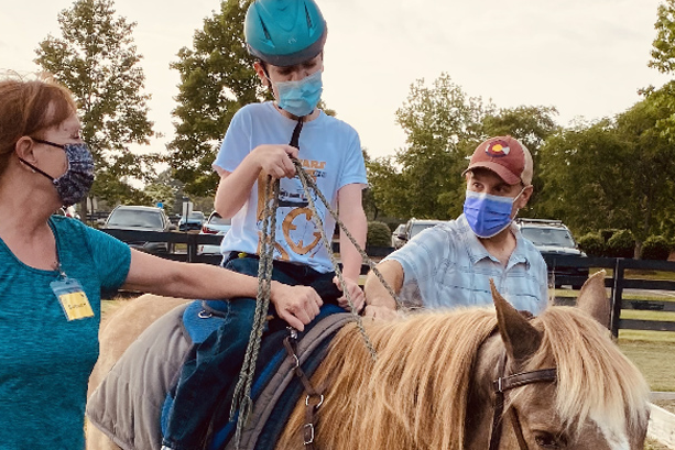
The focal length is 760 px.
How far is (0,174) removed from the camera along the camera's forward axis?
193 centimetres

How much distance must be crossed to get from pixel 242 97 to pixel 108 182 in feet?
19.8

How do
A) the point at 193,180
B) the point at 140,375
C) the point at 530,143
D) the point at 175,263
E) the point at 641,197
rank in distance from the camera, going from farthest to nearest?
the point at 530,143
the point at 641,197
the point at 193,180
the point at 140,375
the point at 175,263

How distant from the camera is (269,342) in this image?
265 centimetres

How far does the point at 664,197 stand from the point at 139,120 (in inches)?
1126

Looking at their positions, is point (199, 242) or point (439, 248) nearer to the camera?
point (439, 248)

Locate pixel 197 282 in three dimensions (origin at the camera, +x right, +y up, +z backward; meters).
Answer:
(-0.46, -0.19, -2.45)

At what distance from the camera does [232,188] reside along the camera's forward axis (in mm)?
2552

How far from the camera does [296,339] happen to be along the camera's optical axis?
2647 millimetres

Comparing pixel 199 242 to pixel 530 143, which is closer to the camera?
pixel 199 242

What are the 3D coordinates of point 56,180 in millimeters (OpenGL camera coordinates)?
(-747, 117, -1981)

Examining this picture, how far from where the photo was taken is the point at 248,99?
2842 centimetres

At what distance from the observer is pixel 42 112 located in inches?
76.8

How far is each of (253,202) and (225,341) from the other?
517 millimetres

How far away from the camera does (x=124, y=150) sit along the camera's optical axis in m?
26.5

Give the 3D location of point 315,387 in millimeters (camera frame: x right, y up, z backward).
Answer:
(-75, -544, -2536)

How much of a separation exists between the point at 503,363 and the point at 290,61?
4.12ft

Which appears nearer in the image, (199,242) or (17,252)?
(17,252)

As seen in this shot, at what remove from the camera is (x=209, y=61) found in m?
28.7

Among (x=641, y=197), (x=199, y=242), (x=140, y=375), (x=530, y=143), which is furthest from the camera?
(x=530, y=143)

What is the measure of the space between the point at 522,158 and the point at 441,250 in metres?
0.51

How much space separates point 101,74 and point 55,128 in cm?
2589

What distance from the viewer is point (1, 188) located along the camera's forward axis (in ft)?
6.39
